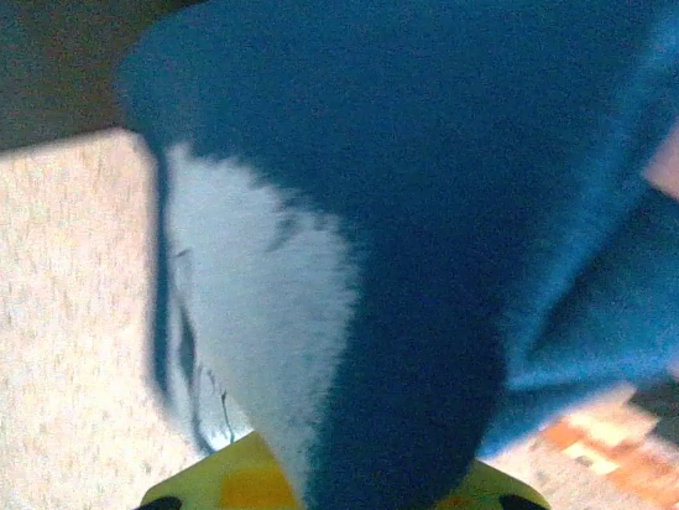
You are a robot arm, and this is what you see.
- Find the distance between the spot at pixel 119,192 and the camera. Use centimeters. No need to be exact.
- 31 cm.
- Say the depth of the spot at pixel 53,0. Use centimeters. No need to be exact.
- 22 cm.
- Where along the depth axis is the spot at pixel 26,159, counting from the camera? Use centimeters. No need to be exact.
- 32 cm.
